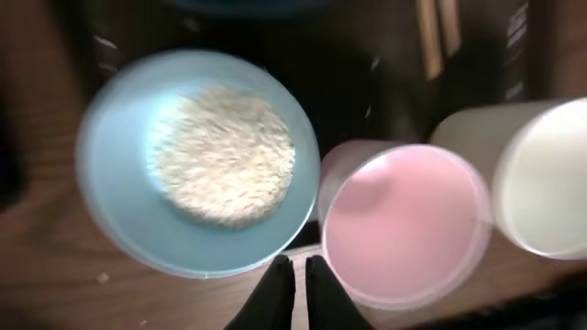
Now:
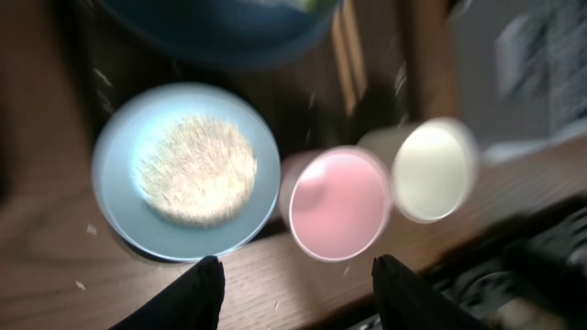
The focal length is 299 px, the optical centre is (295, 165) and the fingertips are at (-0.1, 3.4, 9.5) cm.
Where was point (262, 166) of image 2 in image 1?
[301, 157]
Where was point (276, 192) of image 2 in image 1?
[314, 194]
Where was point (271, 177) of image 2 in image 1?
[311, 173]
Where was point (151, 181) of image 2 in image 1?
[166, 172]
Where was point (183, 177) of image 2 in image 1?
[202, 168]
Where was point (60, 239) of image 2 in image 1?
[79, 229]
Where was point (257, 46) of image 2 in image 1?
out of view
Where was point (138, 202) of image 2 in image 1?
[151, 195]
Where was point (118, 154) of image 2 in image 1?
[118, 140]
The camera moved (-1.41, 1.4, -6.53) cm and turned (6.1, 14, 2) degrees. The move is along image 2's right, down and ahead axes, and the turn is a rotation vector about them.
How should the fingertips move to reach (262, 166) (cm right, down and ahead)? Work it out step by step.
Match in image 1: (301, 157)
Lens distortion: small
Without the rotation = (301, 157) rotated by (-6.1, -14, -2) degrees = (227, 190)
Shift in x = 227 - 262 = -35 px
Pixels from centre = 227 - 295 = -68 px
Depth = (focal length × move right - pixels from centre × move ahead) / shift = (299 × (-1.41) - (-68) × (-6.53)) / (-35) = (-421.59 - 444.04) / (-35) = -865.63 / (-35) = 24.7 cm
Right of the camera = (x - centre x) × depth / focal length = (262 - 295) × 24.7 / 299 = -2.7 cm
Down from the camera = (y - centre y) × depth / focal length = (166 - 165) × 24.7 / 299 = 0.1 cm
From the fingertips = (right, down, depth) - fingertips = (-2.7, 0.1, 24.7) - (-0.1, 3.4, 9.5) = (-2.6, -3.3, 15.2) cm
Between the fingers? no
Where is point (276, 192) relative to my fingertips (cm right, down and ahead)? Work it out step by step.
Match in image 1: (314, 194)
Lens distortion: small
Without the rotation = (314, 194) rotated by (-6.1, -14, -2) degrees = (242, 228)
Shift in y = 228 - 192 = 36 px
Pixels from centre = 228 - 165 = 63 px
Depth = (focal length × move down - pixels from centre × move ahead) / shift = (299 × 1.4 - 63 × (-6.53)) / 36 = (418.6 - (-411.39)) / 36 = 829.99 / 36 = 23.1 cm
Right of the camera = (x - centre x) × depth / focal length = (276 - 295) × 23.1 / 299 = -1.5 cm
Down from the camera = (y - centre y) × depth / focal length = (192 - 165) × 23.1 / 299 = 2.1 cm
From the fingertips = (right, down, depth) - fingertips = (-1.5, 2.1, 23.1) - (-0.1, 3.4, 9.5) = (-1.4, -1.3, 13.6) cm
Between the fingers? no
